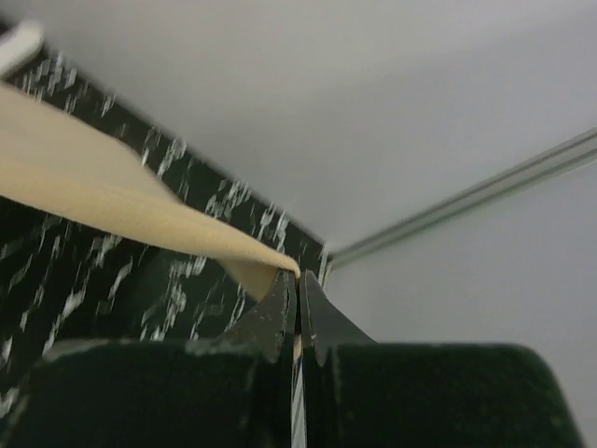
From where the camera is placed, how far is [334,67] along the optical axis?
508mm

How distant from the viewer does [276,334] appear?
0.081m

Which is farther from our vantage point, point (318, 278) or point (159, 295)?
point (318, 278)

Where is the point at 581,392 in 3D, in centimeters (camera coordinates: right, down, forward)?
(29.3, 17.2, 37.9)

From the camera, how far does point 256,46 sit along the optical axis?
50.7 centimetres

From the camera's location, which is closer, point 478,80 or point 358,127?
point 478,80

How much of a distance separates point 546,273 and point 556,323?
7.0cm

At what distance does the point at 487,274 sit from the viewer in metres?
0.534

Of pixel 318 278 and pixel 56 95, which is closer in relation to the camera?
pixel 56 95

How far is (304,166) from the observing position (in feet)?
2.200

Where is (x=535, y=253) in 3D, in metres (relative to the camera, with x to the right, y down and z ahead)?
(0.319, 0.035, 0.494)

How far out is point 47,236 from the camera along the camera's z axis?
489mm

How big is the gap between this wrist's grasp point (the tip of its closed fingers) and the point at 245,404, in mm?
114

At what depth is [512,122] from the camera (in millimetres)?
515

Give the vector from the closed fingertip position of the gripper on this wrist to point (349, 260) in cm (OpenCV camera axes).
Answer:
(10.7, 5.4, 67.0)

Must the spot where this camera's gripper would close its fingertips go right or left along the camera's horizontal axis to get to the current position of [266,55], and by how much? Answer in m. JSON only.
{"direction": "left", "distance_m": 0.049}

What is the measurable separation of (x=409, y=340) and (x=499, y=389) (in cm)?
59.2

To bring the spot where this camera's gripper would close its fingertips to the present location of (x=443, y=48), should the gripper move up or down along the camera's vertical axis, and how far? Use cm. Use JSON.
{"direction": "up", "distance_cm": 24.7}

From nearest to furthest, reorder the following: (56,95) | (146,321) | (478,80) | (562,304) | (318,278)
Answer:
(562,304) → (478,80) → (146,321) → (56,95) → (318,278)

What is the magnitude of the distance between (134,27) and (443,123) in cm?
47.3

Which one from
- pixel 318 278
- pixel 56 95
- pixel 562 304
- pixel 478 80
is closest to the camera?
pixel 562 304

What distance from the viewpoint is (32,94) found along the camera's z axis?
546 mm

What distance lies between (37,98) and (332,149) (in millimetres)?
465

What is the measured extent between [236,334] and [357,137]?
0.550 meters

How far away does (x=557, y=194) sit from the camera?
0.517m

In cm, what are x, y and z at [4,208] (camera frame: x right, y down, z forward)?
(-38.7, -2.5, 46.9)

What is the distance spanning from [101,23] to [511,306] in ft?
2.314
